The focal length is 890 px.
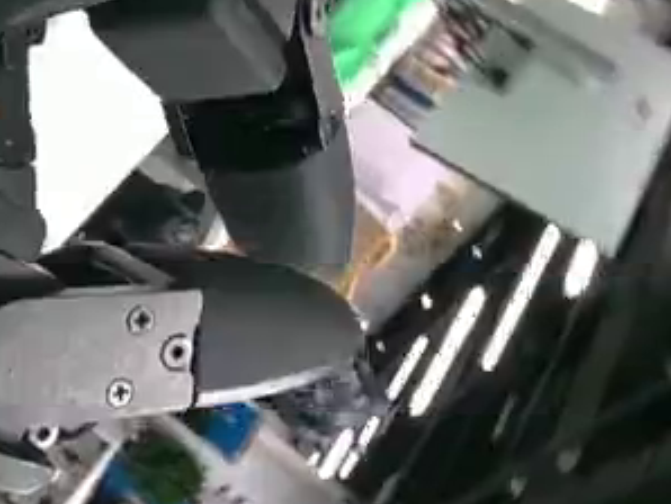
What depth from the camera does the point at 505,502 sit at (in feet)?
15.905

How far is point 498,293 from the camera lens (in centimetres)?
608.0

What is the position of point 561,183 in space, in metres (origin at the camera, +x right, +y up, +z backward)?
(0.365, 0.115, -1.523)

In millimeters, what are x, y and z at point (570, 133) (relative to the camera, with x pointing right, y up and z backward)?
(398, 206, -1589)

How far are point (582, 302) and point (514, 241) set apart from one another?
3.045 ft

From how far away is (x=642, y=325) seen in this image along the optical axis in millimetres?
4890

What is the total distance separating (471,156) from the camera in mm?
1532

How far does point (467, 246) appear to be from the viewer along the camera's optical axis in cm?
670.8

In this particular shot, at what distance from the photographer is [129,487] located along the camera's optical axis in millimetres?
5937

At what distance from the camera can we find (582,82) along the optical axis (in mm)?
1661

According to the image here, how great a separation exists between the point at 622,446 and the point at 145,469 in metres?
3.055

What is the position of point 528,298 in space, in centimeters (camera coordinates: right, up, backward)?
(118.1, -28.2, -583.1)

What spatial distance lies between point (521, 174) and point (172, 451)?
4978 mm

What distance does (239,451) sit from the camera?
20.051 ft

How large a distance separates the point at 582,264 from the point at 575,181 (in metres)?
4.318

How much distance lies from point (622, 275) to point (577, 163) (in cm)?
397.5

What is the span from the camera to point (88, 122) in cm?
65.5

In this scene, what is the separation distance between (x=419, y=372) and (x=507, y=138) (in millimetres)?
4775
